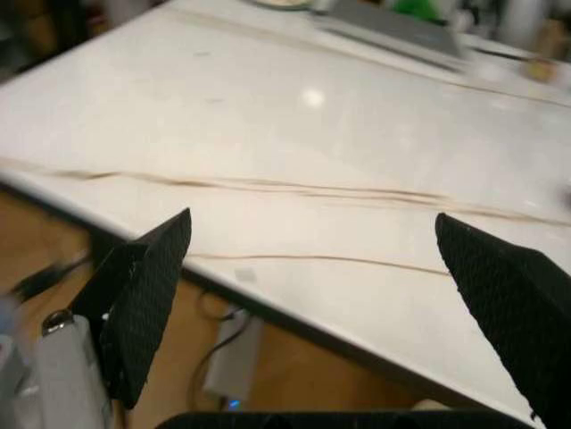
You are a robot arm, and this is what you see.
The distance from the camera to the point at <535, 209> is 33.0 cm.
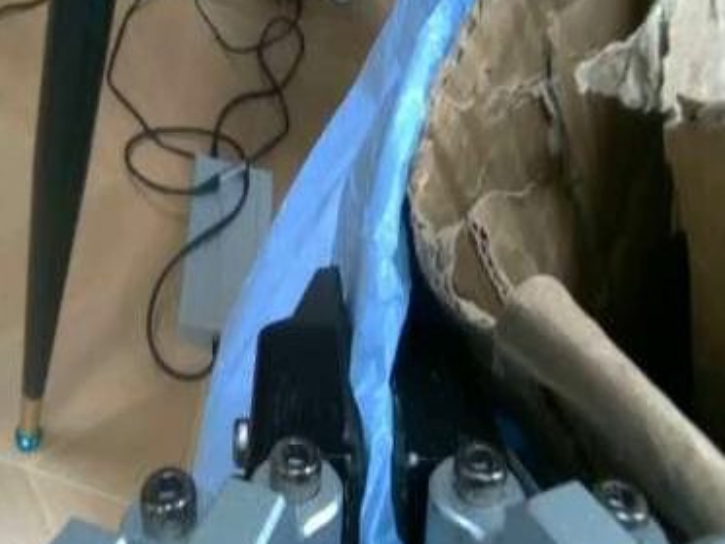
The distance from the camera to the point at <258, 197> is 105.3 cm.
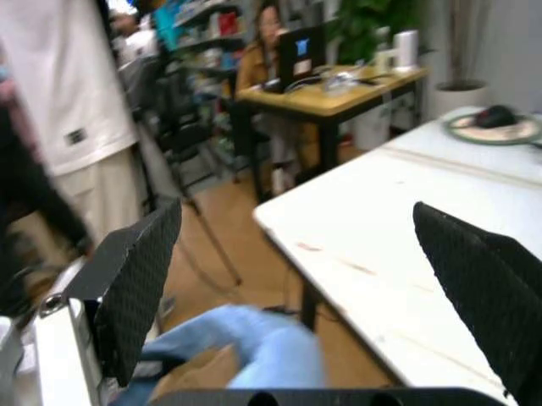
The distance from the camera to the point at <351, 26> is 239.7 cm.
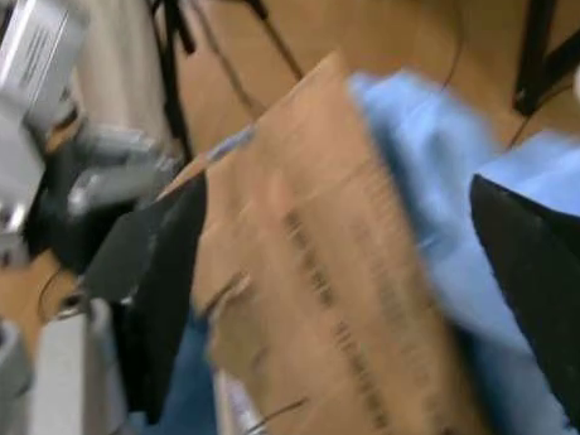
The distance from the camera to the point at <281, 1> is 191.3 cm.
